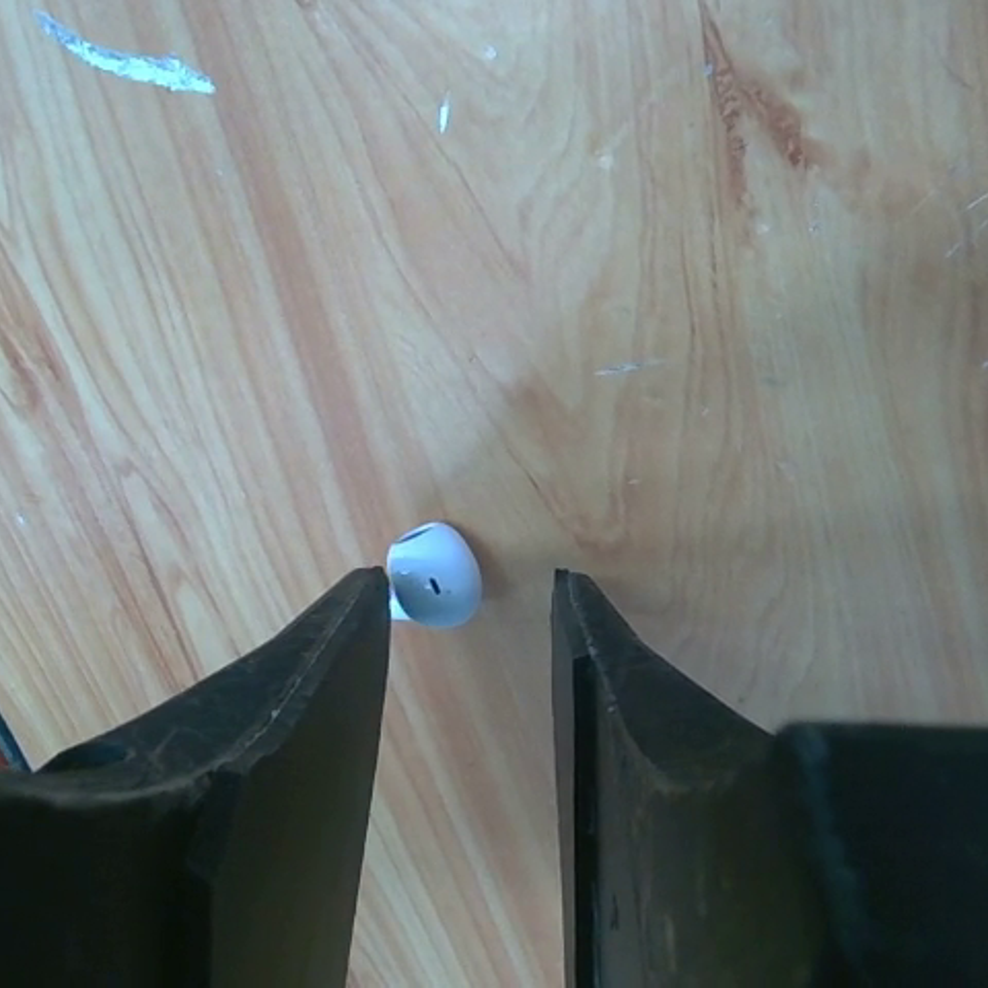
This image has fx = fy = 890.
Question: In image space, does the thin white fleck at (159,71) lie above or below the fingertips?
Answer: The thin white fleck at (159,71) appears above the fingertips in the camera image.

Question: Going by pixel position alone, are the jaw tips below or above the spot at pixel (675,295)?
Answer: In the 2D image, the jaw tips are below the spot at pixel (675,295).

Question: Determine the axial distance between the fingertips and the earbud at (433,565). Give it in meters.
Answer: It's 0.007m.

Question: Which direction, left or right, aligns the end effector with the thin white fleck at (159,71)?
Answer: It's left for the thin white fleck at (159,71).

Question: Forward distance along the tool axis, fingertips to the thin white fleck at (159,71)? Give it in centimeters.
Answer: Approximately 6.1cm.

